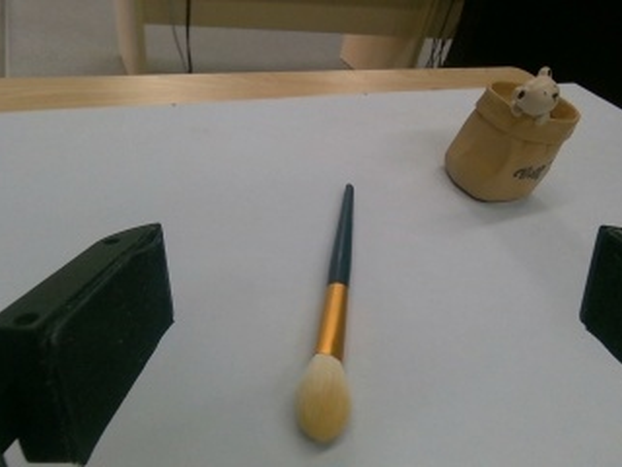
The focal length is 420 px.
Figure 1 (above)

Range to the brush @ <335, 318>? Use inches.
8.5 inches
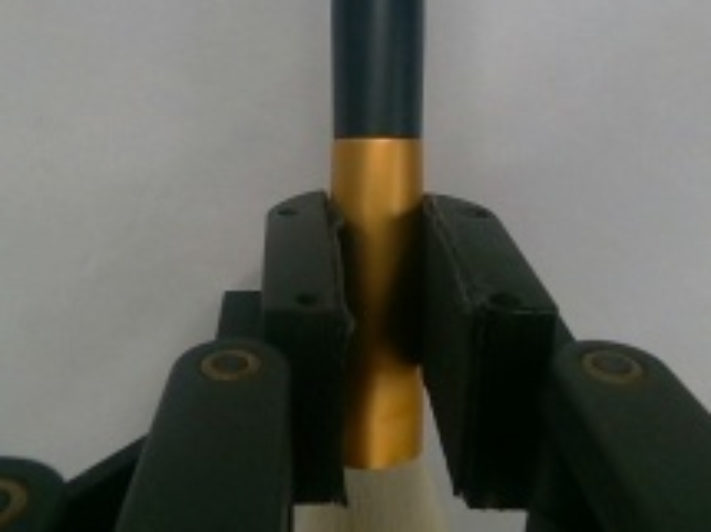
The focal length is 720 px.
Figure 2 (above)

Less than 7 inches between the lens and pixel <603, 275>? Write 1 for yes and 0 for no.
1
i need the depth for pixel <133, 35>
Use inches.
4.8 inches
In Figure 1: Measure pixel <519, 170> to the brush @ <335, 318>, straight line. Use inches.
7.8 inches
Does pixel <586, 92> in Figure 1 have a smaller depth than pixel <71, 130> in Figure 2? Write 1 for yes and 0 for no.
0
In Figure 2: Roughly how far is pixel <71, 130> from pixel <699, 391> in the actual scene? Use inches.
5.1 inches
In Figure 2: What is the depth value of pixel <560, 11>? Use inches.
5.2 inches
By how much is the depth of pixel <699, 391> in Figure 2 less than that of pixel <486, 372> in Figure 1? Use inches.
2.9 inches
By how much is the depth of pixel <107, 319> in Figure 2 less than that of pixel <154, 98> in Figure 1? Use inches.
10.7 inches
